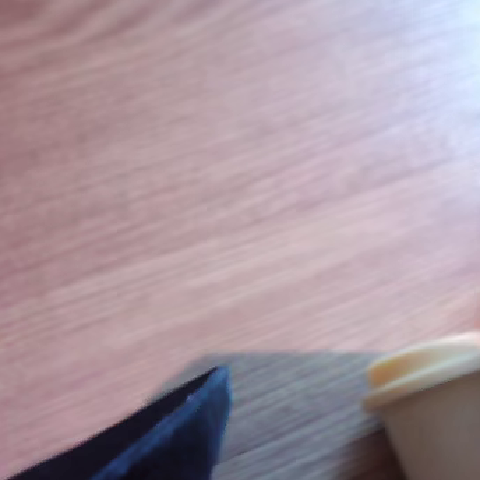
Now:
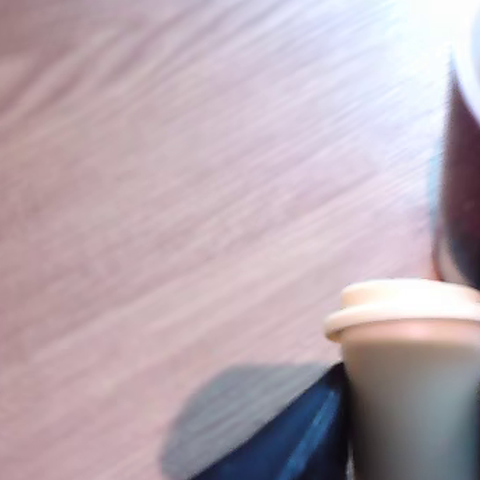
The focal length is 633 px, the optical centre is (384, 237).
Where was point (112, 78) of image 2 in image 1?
[184, 17]
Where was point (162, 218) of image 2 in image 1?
[214, 170]
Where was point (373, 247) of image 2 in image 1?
[437, 239]
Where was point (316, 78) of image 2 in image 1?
[399, 50]
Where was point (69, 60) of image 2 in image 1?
out of view
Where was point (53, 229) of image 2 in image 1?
[97, 162]
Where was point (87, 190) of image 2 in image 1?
[139, 127]
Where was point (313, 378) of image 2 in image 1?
[353, 371]
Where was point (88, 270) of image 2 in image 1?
[127, 211]
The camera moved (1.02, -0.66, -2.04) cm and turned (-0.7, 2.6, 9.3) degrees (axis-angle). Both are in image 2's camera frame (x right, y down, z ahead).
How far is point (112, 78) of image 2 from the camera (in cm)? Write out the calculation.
In image 1: (184, 17)
Lens distortion: small
Without the rotation = (184, 17) rotated by (0.7, -2.6, -9.3) degrees = (117, 43)
Disparity in y = 43 - 78 = -35 px
Pixels from centre = 43 - 237 = -194 px
Depth = (focal length × move down - pixels from centre × move ahead) / disparity = (633 × (-0.66) - (-194) × (-2.04)) / (-35) = (-417.78 - 395.76) / (-35) = -813.54 / (-35) = 23.2 cm
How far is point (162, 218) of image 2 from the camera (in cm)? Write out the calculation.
In image 1: (214, 170)
Lens distortion: small
Without the rotation = (214, 170) rotated by (0.7, -2.6, -9.3) degrees = (173, 192)
Disparity in y = 192 - 218 = -26 px
Pixels from centre = 192 - 237 = -45 px
Depth = (focal length × move down - pixels from centre × move ahead) / disparity = (633 × (-0.66) - (-45) × (-2.04)) / (-26) = (-417.78 - 91.8) / (-26) = -509.58 / (-26) = 19.6 cm
